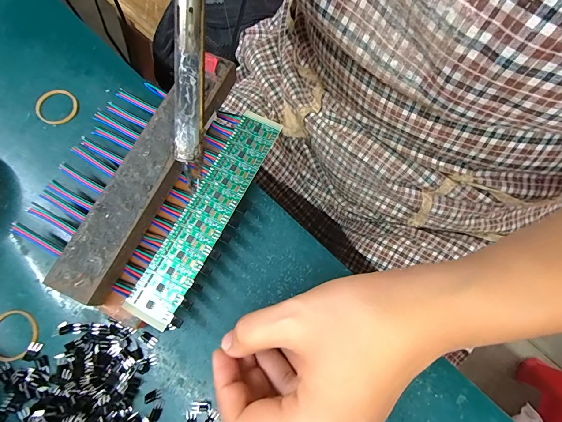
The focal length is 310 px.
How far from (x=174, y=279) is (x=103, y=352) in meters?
0.07

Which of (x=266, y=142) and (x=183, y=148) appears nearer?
(x=183, y=148)

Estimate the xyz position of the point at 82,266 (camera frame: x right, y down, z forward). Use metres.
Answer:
(-0.120, 0.033, 0.189)

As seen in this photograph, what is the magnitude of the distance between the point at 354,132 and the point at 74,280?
0.780ft

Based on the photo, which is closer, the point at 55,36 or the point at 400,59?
the point at 400,59

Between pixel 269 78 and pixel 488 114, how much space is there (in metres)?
0.24

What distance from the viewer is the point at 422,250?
0.32 meters

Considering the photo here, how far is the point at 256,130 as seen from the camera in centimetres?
23.9

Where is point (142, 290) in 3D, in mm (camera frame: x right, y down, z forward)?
(-90, 52, 204)

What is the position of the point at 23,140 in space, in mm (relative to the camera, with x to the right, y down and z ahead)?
(-206, -57, 250)

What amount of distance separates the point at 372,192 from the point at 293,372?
0.611ft

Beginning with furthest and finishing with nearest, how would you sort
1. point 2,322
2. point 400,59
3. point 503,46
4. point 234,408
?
point 2,322, point 400,59, point 234,408, point 503,46

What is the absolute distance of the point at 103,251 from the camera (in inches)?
7.56

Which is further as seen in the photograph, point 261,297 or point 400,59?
point 261,297

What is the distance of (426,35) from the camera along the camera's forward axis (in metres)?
0.16

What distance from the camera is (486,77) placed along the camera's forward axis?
0.494 ft

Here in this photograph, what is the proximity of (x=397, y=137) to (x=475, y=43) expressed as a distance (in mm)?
115

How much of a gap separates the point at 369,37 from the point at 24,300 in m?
0.29

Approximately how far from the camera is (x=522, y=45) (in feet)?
0.43

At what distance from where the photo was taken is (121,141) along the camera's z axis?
0.25 metres

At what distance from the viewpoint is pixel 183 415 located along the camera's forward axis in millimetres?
201

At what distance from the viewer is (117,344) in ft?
0.68

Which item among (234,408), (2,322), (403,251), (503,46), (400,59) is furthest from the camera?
(403,251)
